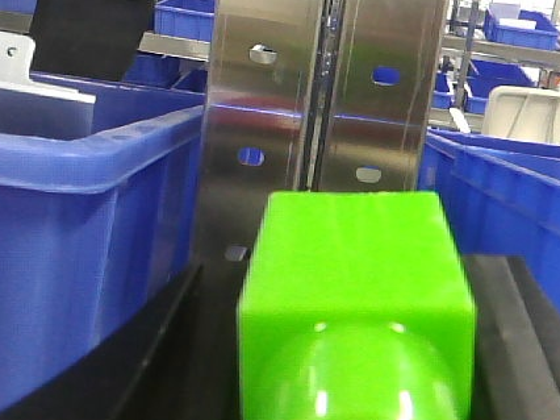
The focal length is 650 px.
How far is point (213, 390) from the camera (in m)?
0.085
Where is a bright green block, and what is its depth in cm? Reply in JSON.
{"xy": [359, 308], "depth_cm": 8.3}
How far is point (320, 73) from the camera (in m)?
0.295
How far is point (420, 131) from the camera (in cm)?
30.3
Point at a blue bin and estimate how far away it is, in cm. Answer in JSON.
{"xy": [61, 233], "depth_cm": 22.0}
